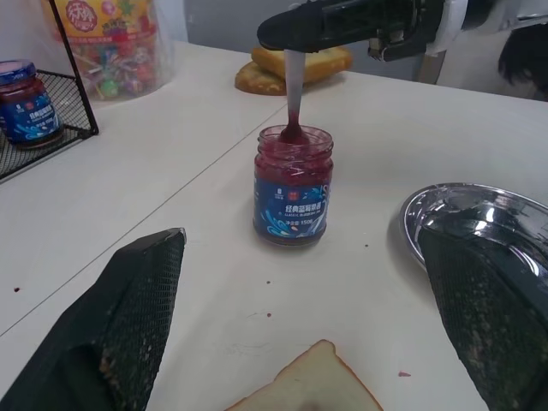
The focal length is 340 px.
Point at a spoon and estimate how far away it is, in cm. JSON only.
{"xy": [291, 94], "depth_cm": 23.6}
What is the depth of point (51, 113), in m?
0.369
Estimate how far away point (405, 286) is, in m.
0.235
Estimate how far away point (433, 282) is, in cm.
9.5
